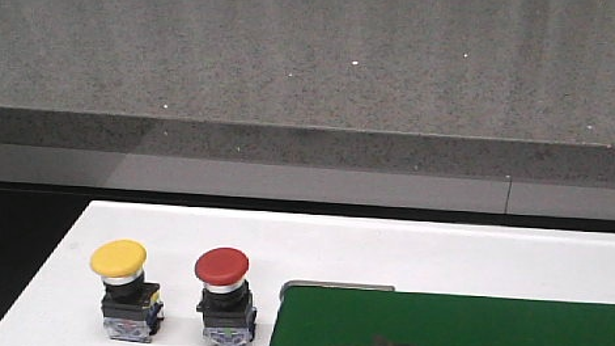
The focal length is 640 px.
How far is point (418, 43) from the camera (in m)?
0.752
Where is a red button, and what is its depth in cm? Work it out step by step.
Pixel: (223, 266)
Edges: (195, 266), (247, 266)
Apparent span = 247 - 195 = 52 px
Actual span ≈ 3.7 cm
Depth = focal length · actual span / apparent span = 640 · 3.7 / 52 = 45.5 cm
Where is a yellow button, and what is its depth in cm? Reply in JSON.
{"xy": [121, 257], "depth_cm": 46.6}
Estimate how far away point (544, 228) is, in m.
0.633
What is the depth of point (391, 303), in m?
0.440
